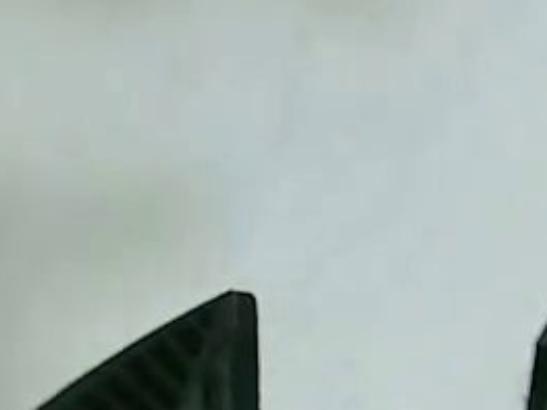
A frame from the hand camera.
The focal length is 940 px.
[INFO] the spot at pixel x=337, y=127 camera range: 174mm
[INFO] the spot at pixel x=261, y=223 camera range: 180mm
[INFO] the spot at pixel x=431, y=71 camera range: 171mm
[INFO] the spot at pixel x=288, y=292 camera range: 185mm
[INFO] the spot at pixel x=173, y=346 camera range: 119mm
